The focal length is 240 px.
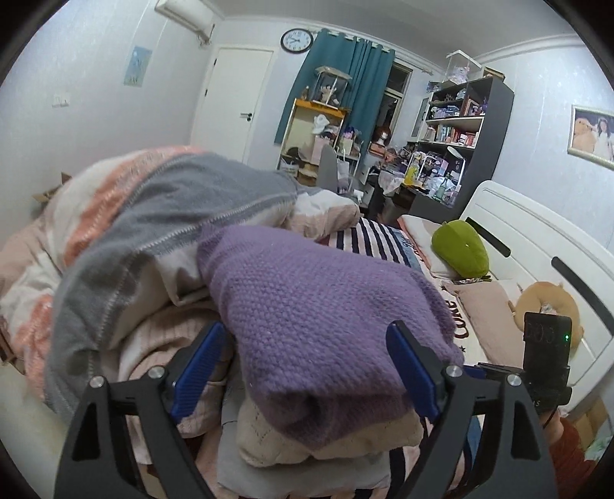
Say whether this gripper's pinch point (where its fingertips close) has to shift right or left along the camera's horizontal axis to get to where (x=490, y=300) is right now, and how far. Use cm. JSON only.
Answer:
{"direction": "right", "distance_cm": 78.2}

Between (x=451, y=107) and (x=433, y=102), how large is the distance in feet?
1.695

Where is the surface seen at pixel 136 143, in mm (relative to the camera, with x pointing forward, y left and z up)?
(1826, 1826, 1251)

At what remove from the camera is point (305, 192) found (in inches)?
40.00

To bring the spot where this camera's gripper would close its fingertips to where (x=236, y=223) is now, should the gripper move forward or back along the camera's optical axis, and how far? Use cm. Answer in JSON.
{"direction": "forward", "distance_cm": 23.1}

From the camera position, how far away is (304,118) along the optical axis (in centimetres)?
256.4

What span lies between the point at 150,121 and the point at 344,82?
2.339 meters

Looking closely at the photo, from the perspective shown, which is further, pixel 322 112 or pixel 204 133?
pixel 204 133

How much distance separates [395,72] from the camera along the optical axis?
2291mm

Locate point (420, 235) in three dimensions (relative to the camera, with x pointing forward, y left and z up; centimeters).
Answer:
(129.7, -69.5, 14.4)

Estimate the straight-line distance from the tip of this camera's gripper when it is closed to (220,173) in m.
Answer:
0.378

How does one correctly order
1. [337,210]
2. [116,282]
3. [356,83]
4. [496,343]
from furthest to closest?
[356,83], [337,210], [496,343], [116,282]

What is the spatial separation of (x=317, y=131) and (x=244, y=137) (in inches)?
41.97

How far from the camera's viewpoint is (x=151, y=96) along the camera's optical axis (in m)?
1.687

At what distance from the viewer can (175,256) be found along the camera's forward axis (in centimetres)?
25.0

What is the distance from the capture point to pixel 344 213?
1.049m

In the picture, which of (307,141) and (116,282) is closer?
(116,282)

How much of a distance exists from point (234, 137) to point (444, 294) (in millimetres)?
3132

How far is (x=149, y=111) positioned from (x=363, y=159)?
2.709 m

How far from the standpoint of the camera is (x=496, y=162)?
126.5 cm

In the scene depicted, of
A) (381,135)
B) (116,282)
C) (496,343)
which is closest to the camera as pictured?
(116,282)

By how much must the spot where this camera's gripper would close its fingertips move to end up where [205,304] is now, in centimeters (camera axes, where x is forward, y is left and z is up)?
(14.9, 12.8, -2.4)

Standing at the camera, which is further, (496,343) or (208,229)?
(496,343)

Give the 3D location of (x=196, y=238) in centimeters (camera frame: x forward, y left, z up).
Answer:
(28.4, 14.3, 2.6)

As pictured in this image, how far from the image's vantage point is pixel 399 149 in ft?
9.098

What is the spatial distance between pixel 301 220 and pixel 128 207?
61.3cm

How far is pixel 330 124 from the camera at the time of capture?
8.217 ft
